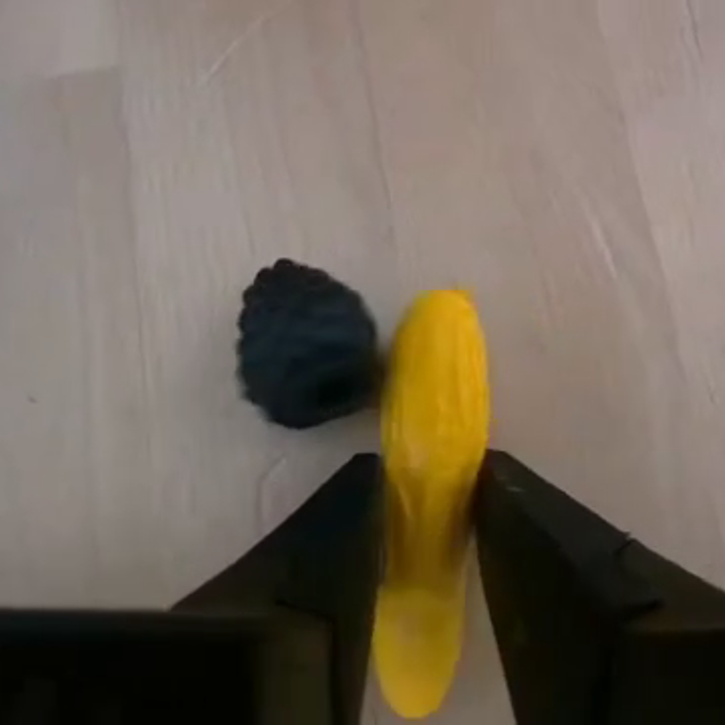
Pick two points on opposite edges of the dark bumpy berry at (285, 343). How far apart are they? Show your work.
Physical size: about 2.1 cm
Edge pixels: (236, 347), (376, 337)
Size in pixels = sqrt((376 - 236)^2 + (347 - 337)^2) = 140 px
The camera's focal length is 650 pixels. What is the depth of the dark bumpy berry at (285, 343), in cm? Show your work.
Depth = focal length * physical size / size in pixels = 650 * 2.1 / 140 = 9.8 cm
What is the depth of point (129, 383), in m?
0.094
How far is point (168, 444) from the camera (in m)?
0.093
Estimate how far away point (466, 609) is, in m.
0.099
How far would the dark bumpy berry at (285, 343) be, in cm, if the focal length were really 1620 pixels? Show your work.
Depth = focal length * physical size / size in pixels = 1620 * 2.1 / 140 = 24.3 cm
